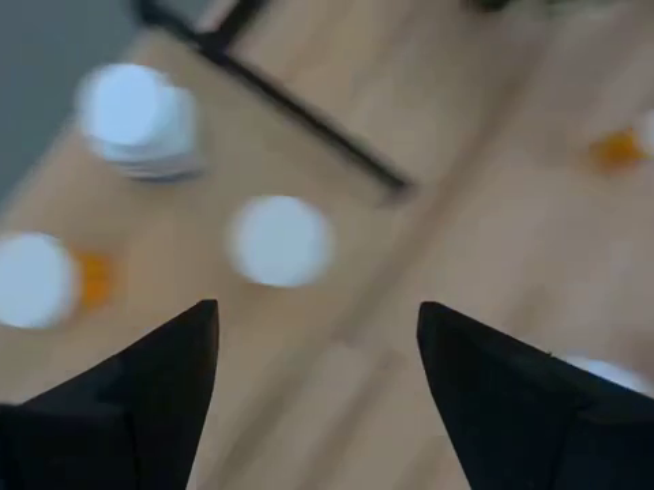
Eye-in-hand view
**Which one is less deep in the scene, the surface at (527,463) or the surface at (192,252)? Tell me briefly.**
That would be the surface at (527,463).

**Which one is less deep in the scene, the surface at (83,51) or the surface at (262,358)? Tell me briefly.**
That would be the surface at (262,358).

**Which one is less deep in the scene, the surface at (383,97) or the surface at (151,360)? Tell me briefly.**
That would be the surface at (151,360).

